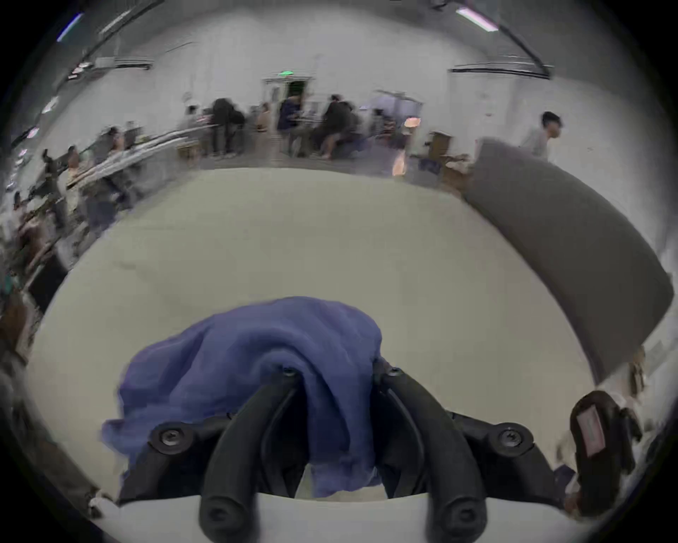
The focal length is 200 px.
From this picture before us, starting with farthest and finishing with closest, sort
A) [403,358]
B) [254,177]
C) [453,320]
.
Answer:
[254,177], [453,320], [403,358]

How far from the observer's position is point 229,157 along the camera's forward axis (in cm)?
347.1

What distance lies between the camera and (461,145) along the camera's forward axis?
5.826 metres

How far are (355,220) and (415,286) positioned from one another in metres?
0.329

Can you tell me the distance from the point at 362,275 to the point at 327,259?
0.100 meters

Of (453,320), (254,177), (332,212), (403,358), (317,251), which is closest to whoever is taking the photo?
(403,358)

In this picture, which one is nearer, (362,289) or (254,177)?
(362,289)

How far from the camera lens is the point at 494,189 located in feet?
2.910

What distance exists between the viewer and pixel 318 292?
1.382 ft

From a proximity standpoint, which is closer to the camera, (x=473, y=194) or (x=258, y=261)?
(x=258, y=261)

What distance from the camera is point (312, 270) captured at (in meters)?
0.469

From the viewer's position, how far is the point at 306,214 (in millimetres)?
677

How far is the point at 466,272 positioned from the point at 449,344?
12.25 inches

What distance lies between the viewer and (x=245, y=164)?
122.84 inches

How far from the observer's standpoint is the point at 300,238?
1.835 feet

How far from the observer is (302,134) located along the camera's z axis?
10.874 feet

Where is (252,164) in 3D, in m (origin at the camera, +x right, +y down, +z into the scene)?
(-1.580, -1.956, 3.116)

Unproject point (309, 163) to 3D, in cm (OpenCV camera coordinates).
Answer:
(-57.2, -208.1, 346.7)

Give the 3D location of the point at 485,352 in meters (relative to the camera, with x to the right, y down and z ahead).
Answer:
(0.329, 0.181, 0.352)

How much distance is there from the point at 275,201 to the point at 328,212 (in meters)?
0.220

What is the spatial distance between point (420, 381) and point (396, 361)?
57 mm

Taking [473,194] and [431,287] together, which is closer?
[431,287]

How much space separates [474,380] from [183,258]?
73.5 centimetres
